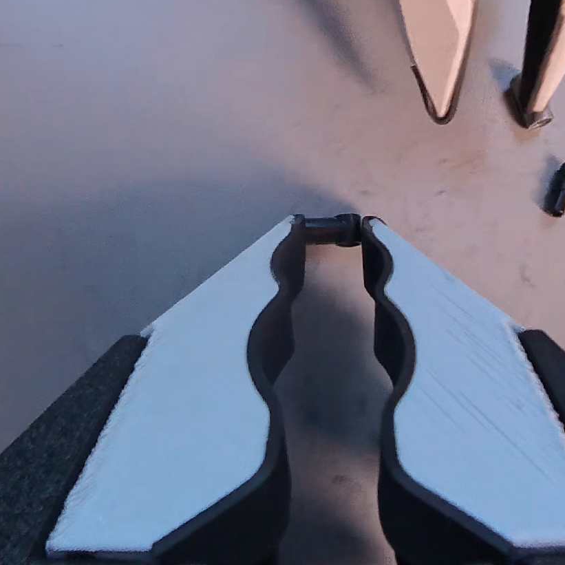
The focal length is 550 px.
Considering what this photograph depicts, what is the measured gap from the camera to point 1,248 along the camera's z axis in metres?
0.159

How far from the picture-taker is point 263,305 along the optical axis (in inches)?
4.02

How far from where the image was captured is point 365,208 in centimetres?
15.8

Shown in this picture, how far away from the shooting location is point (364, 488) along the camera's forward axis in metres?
0.144

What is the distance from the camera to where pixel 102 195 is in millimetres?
161

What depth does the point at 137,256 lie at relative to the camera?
0.517 ft

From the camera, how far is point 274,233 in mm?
125
